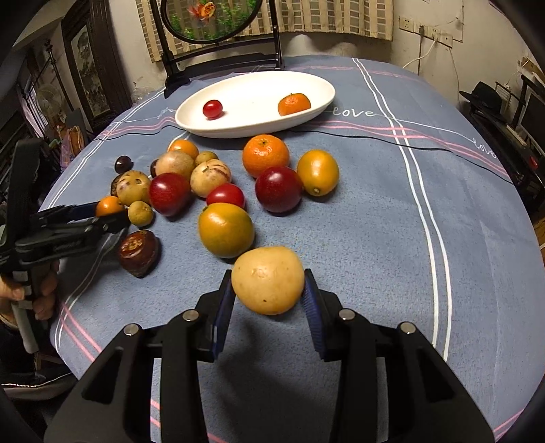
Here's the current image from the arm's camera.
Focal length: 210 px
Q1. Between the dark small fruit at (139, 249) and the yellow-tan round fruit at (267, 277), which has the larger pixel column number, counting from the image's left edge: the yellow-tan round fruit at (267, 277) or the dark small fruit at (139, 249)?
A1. the yellow-tan round fruit

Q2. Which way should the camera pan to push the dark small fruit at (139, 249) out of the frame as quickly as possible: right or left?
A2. right

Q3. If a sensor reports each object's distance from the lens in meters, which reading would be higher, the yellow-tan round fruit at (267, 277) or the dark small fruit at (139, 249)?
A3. the dark small fruit

